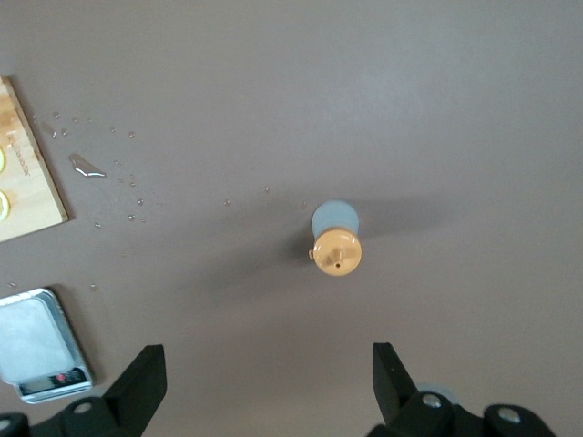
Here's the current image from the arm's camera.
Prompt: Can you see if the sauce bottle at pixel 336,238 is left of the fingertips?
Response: No

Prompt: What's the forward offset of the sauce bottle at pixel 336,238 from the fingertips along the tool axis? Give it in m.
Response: Still 0.223 m.

